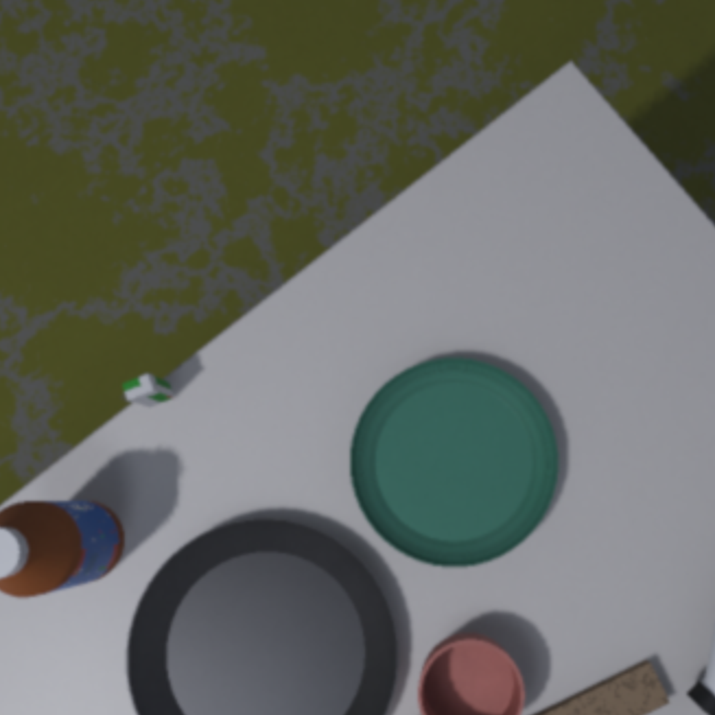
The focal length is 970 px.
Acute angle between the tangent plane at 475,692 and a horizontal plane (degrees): 0
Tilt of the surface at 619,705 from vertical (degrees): 90
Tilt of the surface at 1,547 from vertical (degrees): 89
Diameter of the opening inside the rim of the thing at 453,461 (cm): 15.2
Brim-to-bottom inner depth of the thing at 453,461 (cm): 1.5
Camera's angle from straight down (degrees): 9
